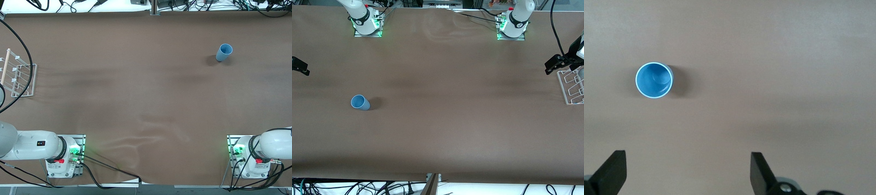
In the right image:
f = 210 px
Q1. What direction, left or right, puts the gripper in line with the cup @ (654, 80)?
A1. Left

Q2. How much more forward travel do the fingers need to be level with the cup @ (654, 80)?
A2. 39.6 centimeters

